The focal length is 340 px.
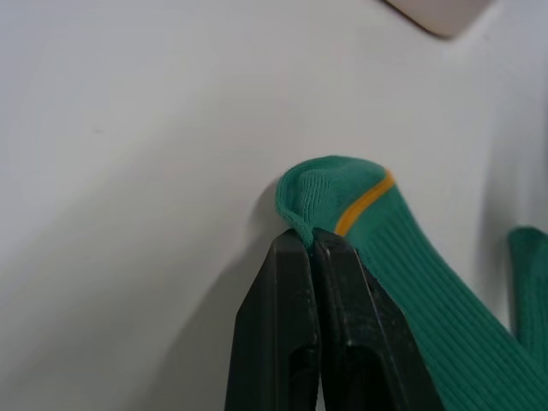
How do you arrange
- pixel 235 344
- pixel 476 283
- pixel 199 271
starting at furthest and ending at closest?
pixel 476 283, pixel 199 271, pixel 235 344

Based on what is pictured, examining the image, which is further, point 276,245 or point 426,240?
point 426,240

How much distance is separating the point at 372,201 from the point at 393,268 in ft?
0.08

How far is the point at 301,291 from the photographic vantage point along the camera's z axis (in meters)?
0.06

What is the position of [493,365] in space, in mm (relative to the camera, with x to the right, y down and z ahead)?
(69, 53, 106)

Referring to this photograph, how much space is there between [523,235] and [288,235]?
0.14 meters

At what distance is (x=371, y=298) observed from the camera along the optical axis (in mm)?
64

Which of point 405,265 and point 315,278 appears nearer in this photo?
point 315,278

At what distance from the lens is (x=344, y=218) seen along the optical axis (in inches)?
4.38

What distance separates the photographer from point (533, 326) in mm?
129

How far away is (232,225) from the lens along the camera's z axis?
10.6cm

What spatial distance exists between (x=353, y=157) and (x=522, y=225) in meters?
0.11

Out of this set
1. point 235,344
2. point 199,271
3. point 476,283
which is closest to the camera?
point 235,344

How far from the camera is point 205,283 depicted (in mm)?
95

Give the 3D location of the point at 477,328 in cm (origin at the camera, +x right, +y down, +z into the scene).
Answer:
(6.7, 4.3, 11.1)

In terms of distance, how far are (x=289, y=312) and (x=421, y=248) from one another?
81mm

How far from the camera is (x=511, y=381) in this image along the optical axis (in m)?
0.10

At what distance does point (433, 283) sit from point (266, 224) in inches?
2.49

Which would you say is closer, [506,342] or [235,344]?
[235,344]

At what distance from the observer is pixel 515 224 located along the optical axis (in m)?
0.17

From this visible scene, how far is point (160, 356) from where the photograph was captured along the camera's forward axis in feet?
0.27

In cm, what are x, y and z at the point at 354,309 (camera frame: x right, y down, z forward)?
(1.4, 2.0, 6.1)

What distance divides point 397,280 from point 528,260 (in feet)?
0.26
